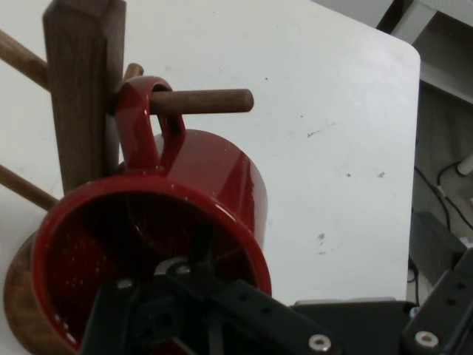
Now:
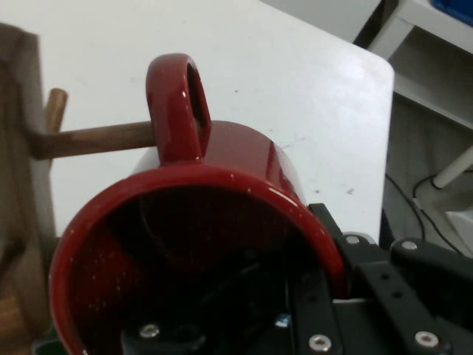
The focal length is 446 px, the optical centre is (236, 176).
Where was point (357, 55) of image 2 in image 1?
[384, 41]
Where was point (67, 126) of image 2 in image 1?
hidden
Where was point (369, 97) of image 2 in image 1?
[397, 83]
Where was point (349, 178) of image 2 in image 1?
[380, 162]
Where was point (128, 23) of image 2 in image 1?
[161, 15]
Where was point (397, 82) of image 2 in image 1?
[422, 68]
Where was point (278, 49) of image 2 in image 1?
[306, 37]
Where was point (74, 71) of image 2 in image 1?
hidden
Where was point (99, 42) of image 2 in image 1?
[135, 34]
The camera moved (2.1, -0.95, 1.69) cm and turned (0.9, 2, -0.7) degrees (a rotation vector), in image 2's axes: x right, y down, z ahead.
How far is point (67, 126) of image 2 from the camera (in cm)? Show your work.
In image 1: hidden, so can't triangulate
Depth ≈ 47.2 cm
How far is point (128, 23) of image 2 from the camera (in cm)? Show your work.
In image 1: (161, 15)
Lens distortion: small
Corrected for the turn = (161, 15) rotated by (-0.9, -2, 0.7) degrees = (147, 21)
Disparity in x = 147 - 128 = 19 px
Pixels from centre = 147 - 236 = -89 px
Depth = (focal length * move right - pixels from centre * move ahead) / disparity = (446 * 2.1 - (-89) * 1.69) / 19 = (936.6 - (-150.41)) / 19 = 1087.01 / 19 = 57.2 cm
